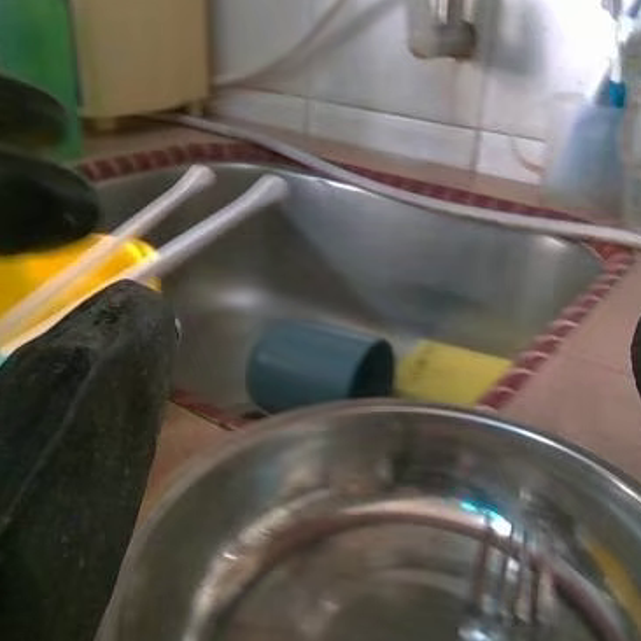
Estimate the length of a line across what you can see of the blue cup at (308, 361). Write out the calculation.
Physical span ≈ 10.5 cm
Opposite edges: (248, 371), (392, 349)
Apparent span = √((392 - 248)² + (371 - 349)²) = 146 px
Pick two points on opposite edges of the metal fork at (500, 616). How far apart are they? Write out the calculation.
Physical span ≈ 2.3 cm
Opposite edges: (464, 616), (554, 616)
Apparent span = 554 - 464 = 90 px
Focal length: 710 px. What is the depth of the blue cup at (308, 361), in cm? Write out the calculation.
Depth = focal length · physical span / apparent span = 710 · 10.5 / 146 = 51.1 cm
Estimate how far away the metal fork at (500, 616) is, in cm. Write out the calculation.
Depth = focal length · physical span / apparent span = 710 · 2.3 / 90 = 18.1 cm
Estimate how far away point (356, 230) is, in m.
0.600
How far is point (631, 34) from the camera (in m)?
0.443
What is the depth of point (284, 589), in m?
0.186
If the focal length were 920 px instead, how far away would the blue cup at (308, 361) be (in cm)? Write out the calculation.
Depth = focal length · physical span / apparent span = 920 · 10.5 / 146 = 66.2 cm
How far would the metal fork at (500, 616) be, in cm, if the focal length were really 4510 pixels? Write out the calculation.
Depth = focal length · physical span / apparent span = 4510 · 2.3 / 90 = 115.3 cm
